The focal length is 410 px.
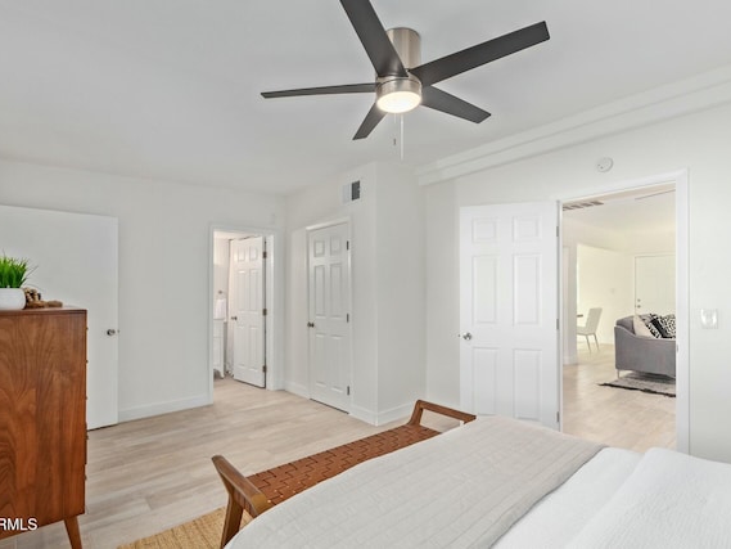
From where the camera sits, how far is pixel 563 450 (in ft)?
5.73

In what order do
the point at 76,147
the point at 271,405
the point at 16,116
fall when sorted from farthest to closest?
the point at 271,405 > the point at 76,147 > the point at 16,116

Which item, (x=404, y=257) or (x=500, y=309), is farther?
(x=404, y=257)

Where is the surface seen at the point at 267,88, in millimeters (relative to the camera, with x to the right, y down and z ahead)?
(-587, -1117, 2422)

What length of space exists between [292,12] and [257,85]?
0.70 meters

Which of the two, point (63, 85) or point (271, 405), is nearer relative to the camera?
point (63, 85)

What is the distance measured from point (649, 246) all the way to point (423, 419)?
24.4 feet

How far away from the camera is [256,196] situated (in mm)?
4934

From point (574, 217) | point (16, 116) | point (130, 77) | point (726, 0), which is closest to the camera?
point (726, 0)

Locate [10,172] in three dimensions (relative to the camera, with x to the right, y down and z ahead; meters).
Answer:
(-3.14, -0.90, 3.52)

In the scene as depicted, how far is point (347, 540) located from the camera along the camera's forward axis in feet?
3.71

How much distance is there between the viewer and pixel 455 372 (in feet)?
13.1

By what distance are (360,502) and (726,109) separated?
9.76ft

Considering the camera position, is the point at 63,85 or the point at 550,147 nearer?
the point at 63,85

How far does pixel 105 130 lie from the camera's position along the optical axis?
9.75ft

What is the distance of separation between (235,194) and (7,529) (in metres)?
3.65

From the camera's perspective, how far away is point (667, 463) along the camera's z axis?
1536 mm

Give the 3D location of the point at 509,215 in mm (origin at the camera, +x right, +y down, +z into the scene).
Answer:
(1202, -495, 3425)

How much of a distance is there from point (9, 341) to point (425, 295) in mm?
3332

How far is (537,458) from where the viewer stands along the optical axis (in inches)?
65.5

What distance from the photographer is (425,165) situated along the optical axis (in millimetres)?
4076

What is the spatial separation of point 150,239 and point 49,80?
2.08m

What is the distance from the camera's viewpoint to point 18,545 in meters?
2.01
